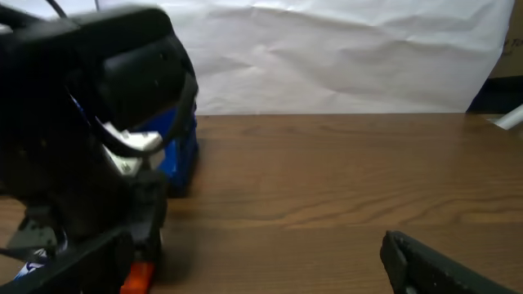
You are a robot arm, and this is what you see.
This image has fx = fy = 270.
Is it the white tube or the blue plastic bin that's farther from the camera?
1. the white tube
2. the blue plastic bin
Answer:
1
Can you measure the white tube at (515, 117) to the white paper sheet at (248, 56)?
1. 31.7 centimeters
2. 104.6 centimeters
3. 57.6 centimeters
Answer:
3
